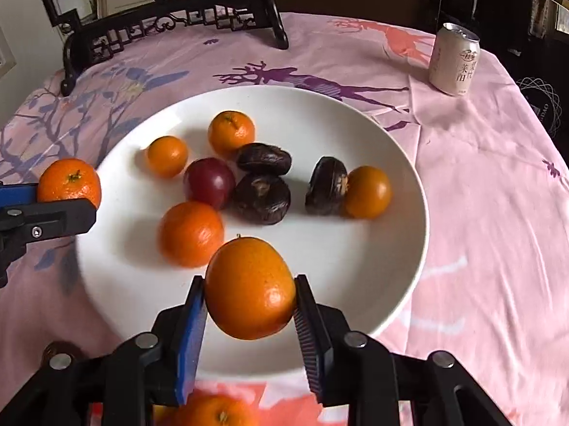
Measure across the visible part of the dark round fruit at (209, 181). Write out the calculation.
Real span ≈ 3.7 cm
Opposite edges: (184, 173), (232, 189)
Span in the image = sqrt((232 - 184)^2 + (189 - 173)^2) = 51 px
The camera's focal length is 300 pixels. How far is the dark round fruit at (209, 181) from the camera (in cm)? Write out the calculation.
Distance from the camera = focal length * real span / span in the image = 300 * 3.7 / 51 = 21.8 cm
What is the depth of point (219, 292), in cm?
10.4
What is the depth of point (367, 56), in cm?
37.7
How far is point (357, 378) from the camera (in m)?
0.061
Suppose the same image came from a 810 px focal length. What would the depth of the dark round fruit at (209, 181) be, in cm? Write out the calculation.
Distance from the camera = focal length * real span / span in the image = 810 * 3.7 / 51 = 58.8 cm
